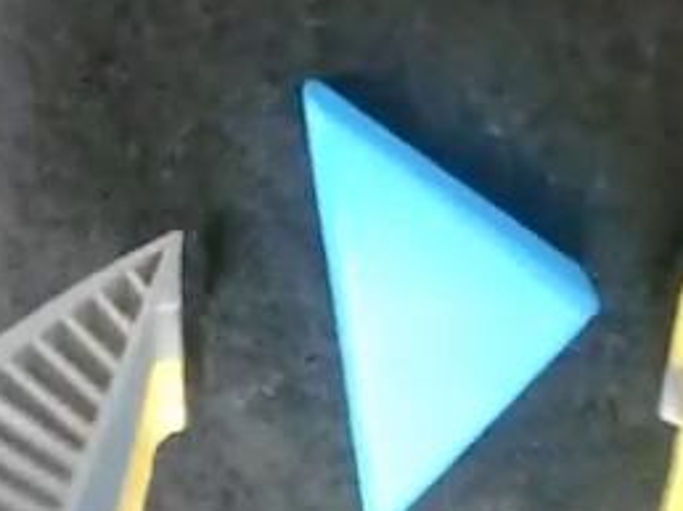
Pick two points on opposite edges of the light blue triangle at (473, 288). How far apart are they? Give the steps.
Real span ≈ 2.4 cm
Endpoints: (331, 310), (585, 272)
Span in pixels = √((585 − 331)² + (310 − 272)²) = 257 px
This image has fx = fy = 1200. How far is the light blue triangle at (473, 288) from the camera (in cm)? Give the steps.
Depth = focal length × real span / span in pixels = 1200 × 2.4 / 257 = 11.2 cm
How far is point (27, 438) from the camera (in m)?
0.095
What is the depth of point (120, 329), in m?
0.108
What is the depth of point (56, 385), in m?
0.103
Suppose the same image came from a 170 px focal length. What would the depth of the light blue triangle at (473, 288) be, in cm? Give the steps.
Depth = focal length × real span / span in pixels = 170 × 2.4 / 257 = 1.6 cm
